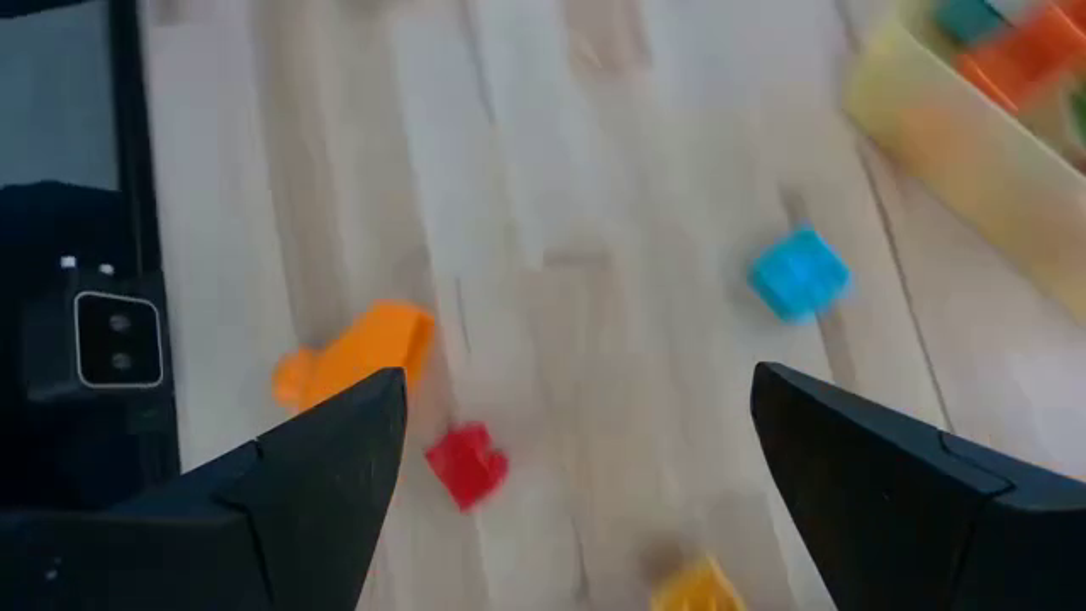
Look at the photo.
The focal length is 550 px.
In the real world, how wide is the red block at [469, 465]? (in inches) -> 1.0
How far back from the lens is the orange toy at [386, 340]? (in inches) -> 9.6
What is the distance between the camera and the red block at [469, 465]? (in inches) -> 9.2
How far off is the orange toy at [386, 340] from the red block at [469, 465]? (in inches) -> 2.6
